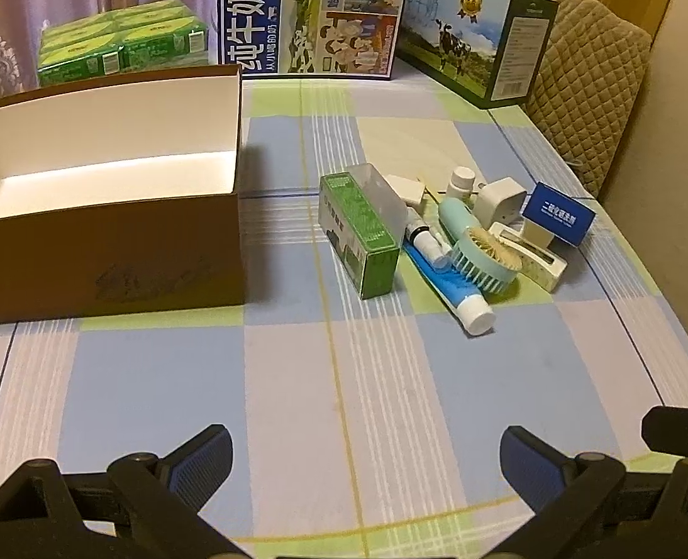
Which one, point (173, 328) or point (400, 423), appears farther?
point (173, 328)

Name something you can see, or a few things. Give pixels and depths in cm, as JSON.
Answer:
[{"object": "table", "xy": [378, 395], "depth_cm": 34.7}, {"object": "light blue hand fan", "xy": [485, 256], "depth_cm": 39.5}, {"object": "green carton", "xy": [362, 245], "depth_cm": 38.1}, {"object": "empty brown cardboard box", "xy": [77, 270], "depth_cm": 33.0}, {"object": "blue toothpaste tube", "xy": [457, 293], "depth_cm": 39.9}, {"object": "blue box", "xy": [558, 212], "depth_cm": 40.9}]

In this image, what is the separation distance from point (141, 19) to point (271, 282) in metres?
0.569

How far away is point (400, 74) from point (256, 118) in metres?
0.297

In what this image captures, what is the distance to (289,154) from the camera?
1.834 feet

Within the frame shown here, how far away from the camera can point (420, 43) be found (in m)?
0.753

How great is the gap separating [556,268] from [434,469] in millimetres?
240

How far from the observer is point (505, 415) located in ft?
1.122

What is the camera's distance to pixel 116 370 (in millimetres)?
338

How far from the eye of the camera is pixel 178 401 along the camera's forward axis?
0.326 meters

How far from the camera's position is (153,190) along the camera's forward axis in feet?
1.617

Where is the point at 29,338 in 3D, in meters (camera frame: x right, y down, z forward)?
(-0.280, 0.046, 0.346)

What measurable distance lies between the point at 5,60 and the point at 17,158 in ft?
4.590

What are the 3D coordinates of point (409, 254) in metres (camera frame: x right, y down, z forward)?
(0.064, -0.025, 0.454)

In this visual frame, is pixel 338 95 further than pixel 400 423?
Yes

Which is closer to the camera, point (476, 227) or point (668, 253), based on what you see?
point (476, 227)

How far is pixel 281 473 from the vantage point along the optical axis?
0.975 ft

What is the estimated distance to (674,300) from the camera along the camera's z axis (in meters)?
0.913
